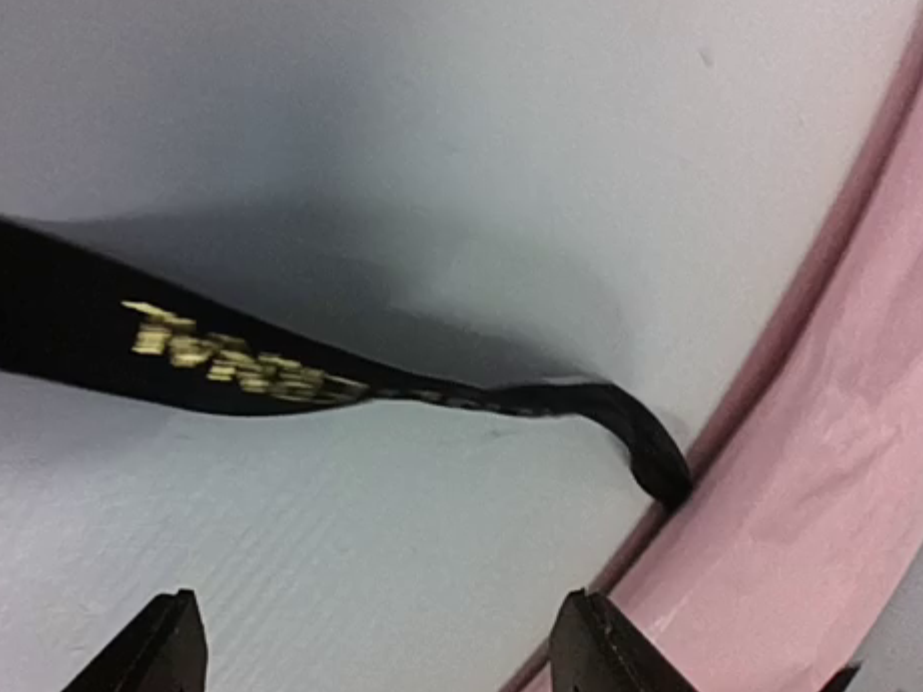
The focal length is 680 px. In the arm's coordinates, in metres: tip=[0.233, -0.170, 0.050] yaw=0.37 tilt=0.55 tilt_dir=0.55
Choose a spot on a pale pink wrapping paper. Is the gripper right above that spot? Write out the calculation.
Pale pink wrapping paper: pixel (845, 475)
Going straight down, the gripper lands at: (257, 456)
Offset right in the picture ~ 0.210 m
Offset up in the picture ~ -0.069 m
Picture right, in the arm's axes = (cos(yaw), sin(yaw)) = (cos(0.37), sin(0.37)) = (0.932, 0.362)
Picture up, in the arm's axes = (-sin(yaw), cos(yaw)) = (-0.362, 0.932)
Move = offset right * picture right + offset up * picture up = 0.210 * (0.932, 0.362) + (-0.069) * (-0.362, 0.932) = (0.221, 0.012) m
New position = tip + move = (0.233, -0.170) + (0.221, 0.012) = (0.454, -0.158) m
Length of the move = sqrt(0.221**2 + 0.012**2) = 0.221 m
Lined up (within 0.02 m)? 0.221 >= 0.02, so no
